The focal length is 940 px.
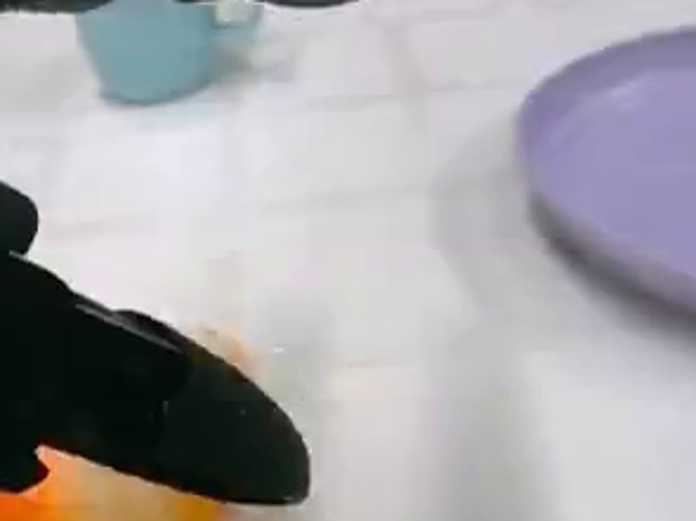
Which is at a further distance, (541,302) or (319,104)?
(319,104)

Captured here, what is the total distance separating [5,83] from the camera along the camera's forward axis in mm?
511

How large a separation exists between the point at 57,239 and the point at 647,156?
0.24m

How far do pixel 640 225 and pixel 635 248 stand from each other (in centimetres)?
4.7

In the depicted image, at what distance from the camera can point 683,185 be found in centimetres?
37.0

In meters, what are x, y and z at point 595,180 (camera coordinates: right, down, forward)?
(0.093, -0.031, 0.372)

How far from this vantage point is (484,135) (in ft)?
1.39

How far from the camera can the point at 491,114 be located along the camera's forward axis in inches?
17.27

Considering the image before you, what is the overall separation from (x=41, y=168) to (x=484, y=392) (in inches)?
9.54

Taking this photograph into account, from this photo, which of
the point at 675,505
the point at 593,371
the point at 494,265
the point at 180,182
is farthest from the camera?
the point at 180,182

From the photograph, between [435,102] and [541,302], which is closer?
[541,302]

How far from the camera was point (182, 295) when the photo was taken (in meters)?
0.34

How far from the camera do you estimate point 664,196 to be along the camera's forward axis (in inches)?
14.37

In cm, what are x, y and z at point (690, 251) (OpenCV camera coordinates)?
(11.5, -0.4, 34.0)

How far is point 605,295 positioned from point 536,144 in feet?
0.24

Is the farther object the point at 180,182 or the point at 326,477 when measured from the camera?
the point at 180,182

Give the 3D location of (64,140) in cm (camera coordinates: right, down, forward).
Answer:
(-14.1, -6.0, 44.8)

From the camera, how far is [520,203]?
0.38 meters

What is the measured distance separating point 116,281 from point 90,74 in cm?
20.4

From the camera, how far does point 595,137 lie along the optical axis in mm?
391

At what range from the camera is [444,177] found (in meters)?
0.40

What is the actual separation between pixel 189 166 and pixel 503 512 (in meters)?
0.22

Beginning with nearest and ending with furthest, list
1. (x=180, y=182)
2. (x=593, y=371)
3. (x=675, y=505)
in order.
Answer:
(x=675, y=505) → (x=593, y=371) → (x=180, y=182)
